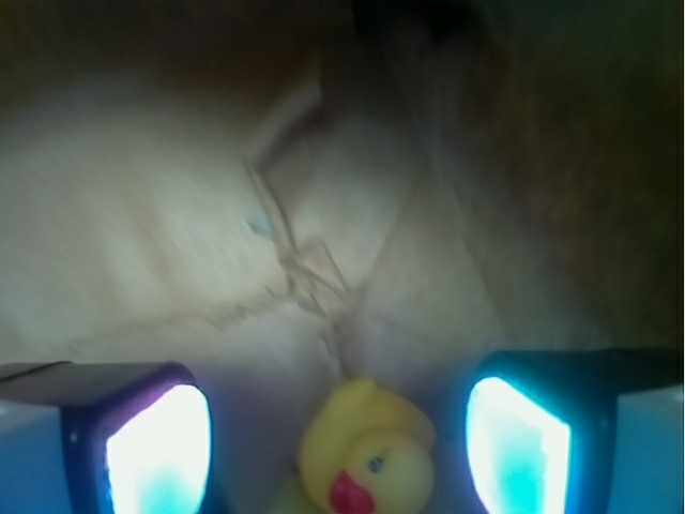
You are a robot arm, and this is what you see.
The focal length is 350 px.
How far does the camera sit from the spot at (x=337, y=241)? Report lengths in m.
0.108
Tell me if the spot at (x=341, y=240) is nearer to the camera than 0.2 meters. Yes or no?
Yes.
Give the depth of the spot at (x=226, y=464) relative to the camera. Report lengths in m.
0.099
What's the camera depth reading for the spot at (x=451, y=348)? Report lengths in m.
0.107
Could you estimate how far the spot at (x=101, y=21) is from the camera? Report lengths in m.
0.102
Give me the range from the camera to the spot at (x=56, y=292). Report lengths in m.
0.101
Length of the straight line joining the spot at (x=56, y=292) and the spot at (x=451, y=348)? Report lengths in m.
0.121
